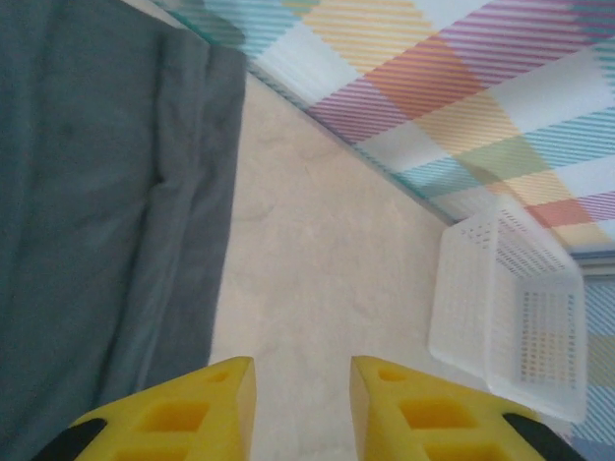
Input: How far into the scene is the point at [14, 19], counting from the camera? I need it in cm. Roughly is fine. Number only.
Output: 27
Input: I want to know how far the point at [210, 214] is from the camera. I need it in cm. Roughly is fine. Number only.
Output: 35
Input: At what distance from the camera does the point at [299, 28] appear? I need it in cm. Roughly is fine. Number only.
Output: 36
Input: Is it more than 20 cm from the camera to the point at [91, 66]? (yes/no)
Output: Yes
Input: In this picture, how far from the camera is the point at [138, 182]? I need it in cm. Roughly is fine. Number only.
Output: 31
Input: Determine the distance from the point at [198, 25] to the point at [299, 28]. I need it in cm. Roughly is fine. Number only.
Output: 10
